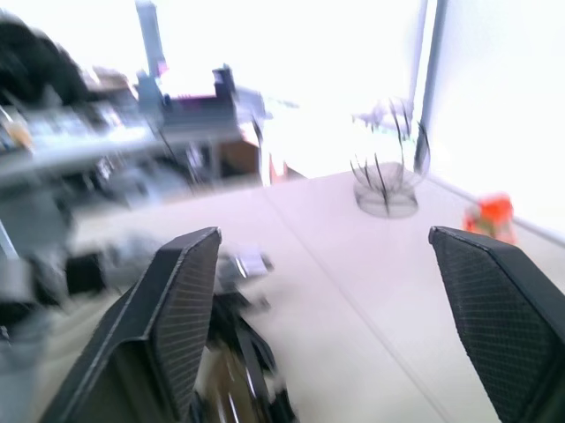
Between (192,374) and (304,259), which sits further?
(304,259)

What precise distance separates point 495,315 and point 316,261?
0.455m

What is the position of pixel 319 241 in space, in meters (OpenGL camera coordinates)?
(0.068, -0.051, -0.577)

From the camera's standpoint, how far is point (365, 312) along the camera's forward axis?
1.409 ft

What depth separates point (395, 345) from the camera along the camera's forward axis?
38.3cm

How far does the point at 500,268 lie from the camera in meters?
0.071

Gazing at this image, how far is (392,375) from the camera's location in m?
0.352

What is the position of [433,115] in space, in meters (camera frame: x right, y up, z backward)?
(0.441, 0.270, -0.980)

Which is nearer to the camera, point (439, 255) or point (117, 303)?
point (117, 303)

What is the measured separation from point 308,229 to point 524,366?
55.6cm

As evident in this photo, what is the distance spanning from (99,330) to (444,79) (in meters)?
1.038

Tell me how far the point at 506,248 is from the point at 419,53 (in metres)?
1.027

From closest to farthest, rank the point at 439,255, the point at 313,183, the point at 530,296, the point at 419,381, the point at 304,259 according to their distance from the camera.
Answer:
the point at 530,296 → the point at 439,255 → the point at 419,381 → the point at 304,259 → the point at 313,183

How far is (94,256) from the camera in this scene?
14.76 inches

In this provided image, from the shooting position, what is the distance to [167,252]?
3.04 inches

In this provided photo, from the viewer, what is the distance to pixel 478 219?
556 millimetres

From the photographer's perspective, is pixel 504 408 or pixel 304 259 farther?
pixel 304 259

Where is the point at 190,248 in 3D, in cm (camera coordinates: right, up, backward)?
(-2.0, -0.8, -7.8)

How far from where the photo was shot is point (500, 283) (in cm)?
7.0

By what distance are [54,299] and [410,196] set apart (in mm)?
623

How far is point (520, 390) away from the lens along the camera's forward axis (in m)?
0.065

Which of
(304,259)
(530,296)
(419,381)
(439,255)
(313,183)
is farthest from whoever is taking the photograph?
(313,183)
